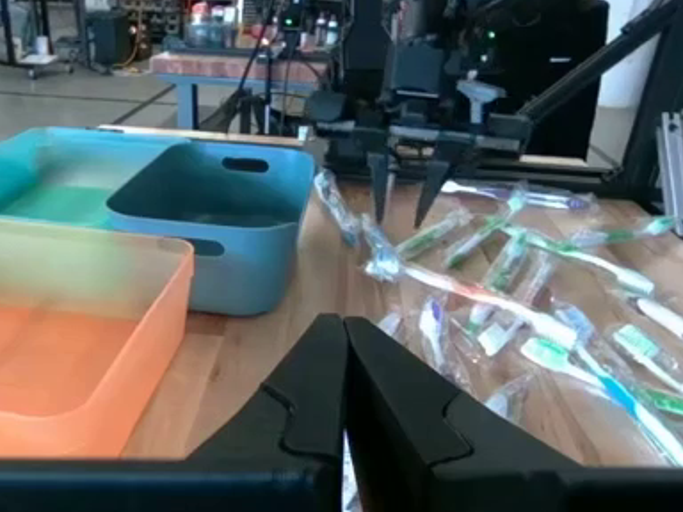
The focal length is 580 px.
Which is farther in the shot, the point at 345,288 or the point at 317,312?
the point at 345,288

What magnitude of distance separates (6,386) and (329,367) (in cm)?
33.0

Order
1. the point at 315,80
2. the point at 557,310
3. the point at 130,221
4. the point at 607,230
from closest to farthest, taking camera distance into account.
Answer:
the point at 130,221
the point at 557,310
the point at 607,230
the point at 315,80

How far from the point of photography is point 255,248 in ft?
1.243

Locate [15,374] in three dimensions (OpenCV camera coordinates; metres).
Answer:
(-0.206, 0.075, 0.344)

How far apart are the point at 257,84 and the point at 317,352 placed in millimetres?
1768

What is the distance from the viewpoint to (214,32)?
1.916 metres

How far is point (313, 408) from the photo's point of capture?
0.228ft

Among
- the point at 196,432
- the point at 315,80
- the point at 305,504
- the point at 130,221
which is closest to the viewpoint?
the point at 305,504

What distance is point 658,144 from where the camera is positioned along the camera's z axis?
0.724 metres

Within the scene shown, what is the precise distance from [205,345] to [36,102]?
4875mm

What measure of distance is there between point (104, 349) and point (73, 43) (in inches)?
242.58

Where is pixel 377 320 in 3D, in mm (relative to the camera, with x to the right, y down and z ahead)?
(26, 49, 443)

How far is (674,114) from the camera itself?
0.715 meters

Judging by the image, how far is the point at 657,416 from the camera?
359mm

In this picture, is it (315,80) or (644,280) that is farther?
(315,80)

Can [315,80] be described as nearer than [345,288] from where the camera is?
No

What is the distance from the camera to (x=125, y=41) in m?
5.366

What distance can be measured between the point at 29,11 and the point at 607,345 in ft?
20.485

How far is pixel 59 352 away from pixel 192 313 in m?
0.098

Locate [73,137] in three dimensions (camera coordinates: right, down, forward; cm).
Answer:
(-30.6, -13.5, 63.0)

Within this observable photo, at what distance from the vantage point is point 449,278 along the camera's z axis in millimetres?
503

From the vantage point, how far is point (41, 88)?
4823 mm
